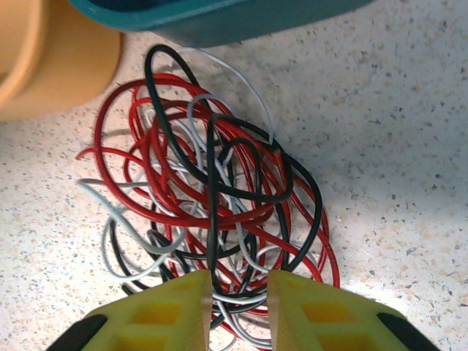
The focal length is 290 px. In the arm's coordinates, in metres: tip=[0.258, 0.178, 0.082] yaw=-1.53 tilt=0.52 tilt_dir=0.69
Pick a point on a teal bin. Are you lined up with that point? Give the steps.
Teal bin: pixel (199, 23)
Going straight down, the gripper lands at: (270, 246)
Error right in the picture: about -0.020 m
Error up in the picture: about 0.093 m
Picture right, in the arm's axes = (cos(yaw), sin(yaw)) = (cos(-1.53), sin(-1.53)) = (0.041, -0.999)
Picture up, in the arm's axes = (-sin(yaw), cos(yaw)) = (0.999, 0.041)
Move = error right * picture right + error up * picture up = -0.020 * (0.041, -0.999) + 0.093 * (0.999, 0.041) = (0.092, 0.024) m
Target = tip + move = (0.258, 0.178) + (0.092, 0.024) = (0.350, 0.202) m
Length of the move = sqrt(0.092^2 + 0.024^2) = 0.095 m
Lined up (within 0.02 m)? 0.095 >= 0.02, so no
